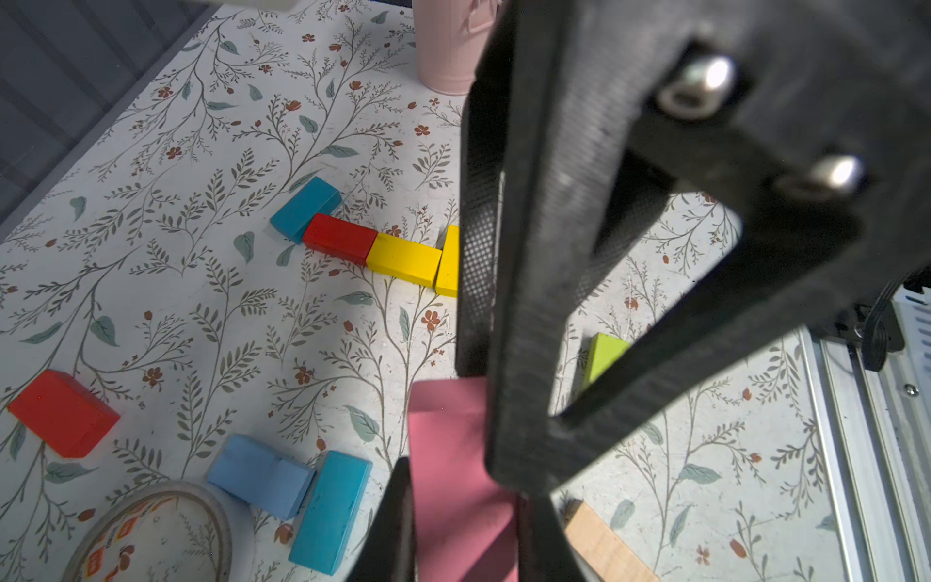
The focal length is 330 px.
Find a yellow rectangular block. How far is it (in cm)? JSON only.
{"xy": [404, 259], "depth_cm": 28.3}
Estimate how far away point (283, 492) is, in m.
0.212
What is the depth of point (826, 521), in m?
0.231
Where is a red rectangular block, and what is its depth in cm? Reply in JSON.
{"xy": [340, 235], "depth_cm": 28.9}
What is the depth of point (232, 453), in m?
0.219
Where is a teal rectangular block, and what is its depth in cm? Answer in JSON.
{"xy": [304, 210], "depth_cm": 29.8}
